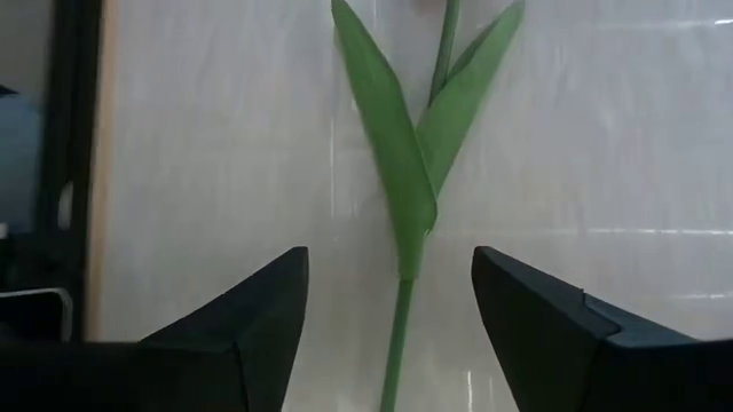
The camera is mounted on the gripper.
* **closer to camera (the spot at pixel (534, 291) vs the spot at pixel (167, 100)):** The spot at pixel (534, 291).
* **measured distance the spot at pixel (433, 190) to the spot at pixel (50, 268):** 14.0 centimeters.
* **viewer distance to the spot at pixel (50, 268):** 13.1 centimeters.
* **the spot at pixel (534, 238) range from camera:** 13.6 centimeters.
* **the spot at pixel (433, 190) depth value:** 13.7 centimeters.
